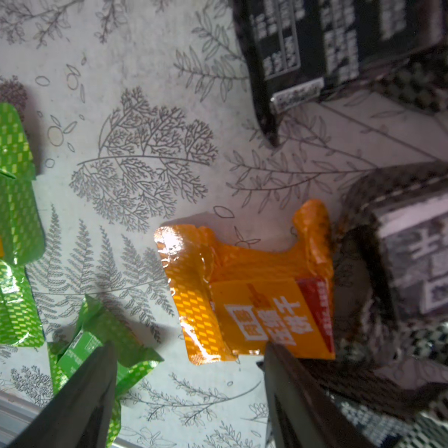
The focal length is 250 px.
(1) What left-right and up-down translation of the end effector aligns it with the single orange cookie near column 252, row 295, leaving depth alone?
Solution: Right: 2.4 cm, up: 2.3 cm.
(2) Depth of the single orange cookie near column 252, row 295 from the viewer?
Solution: 9.3 cm.
